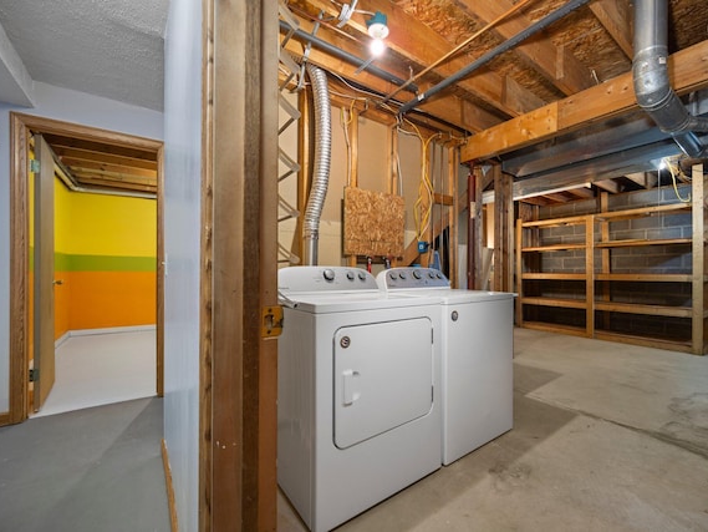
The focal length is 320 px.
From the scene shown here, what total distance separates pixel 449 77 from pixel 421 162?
886 millimetres

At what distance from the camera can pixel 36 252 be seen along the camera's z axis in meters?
2.45

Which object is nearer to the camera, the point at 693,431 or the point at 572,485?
the point at 572,485

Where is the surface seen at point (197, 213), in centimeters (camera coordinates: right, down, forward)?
(-41, -14, 86)

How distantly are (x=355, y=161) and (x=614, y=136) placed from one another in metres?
2.64

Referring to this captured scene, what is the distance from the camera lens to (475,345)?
1.73 meters

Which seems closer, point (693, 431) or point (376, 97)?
point (693, 431)

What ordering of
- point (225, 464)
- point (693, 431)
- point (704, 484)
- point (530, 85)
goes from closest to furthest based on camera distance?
1. point (225, 464)
2. point (704, 484)
3. point (693, 431)
4. point (530, 85)

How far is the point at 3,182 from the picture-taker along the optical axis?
88.4 inches

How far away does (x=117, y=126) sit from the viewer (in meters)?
2.56

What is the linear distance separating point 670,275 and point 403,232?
3.47 metres

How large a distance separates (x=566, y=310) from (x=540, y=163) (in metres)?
2.83

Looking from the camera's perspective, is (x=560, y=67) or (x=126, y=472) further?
(x=560, y=67)

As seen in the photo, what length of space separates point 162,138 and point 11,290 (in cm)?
147

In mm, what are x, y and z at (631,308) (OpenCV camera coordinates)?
(3670, 559, 4020)

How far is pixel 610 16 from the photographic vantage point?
2.01m

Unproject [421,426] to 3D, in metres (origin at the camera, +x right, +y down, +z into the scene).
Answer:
(0.33, 0.77, 1.52)

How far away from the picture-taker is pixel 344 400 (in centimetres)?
127

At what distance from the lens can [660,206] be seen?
3973 mm

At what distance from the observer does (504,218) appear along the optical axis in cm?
453

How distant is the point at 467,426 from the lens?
172cm

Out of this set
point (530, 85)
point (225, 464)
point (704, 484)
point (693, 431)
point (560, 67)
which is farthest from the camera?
point (530, 85)

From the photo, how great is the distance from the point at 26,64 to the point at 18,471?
2354 mm
